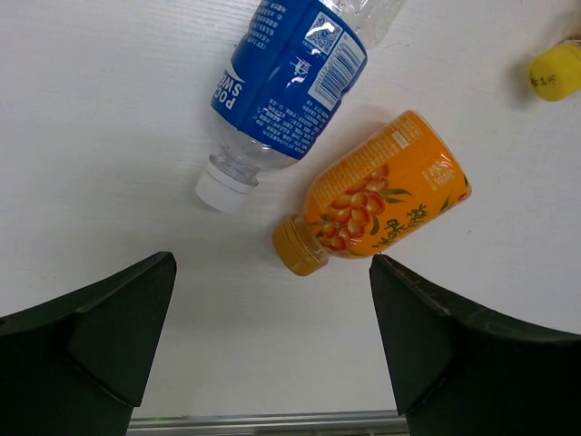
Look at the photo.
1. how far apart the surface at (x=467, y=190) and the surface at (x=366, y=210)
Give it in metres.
Roughly 0.055 metres.
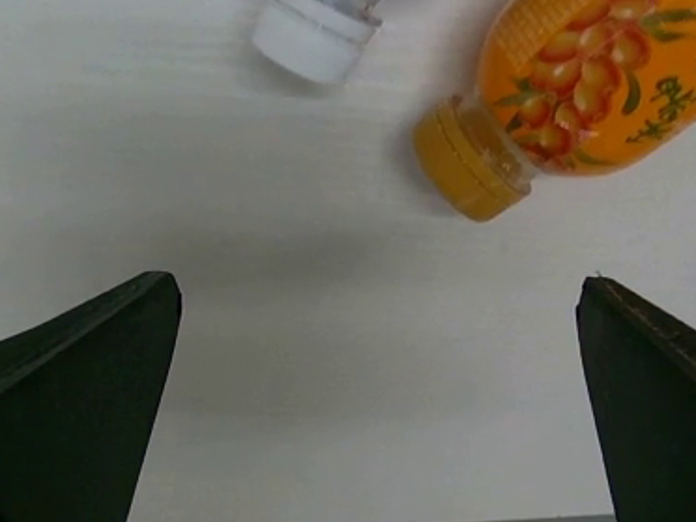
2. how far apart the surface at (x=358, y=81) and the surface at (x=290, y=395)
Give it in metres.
Roughly 0.125 metres.
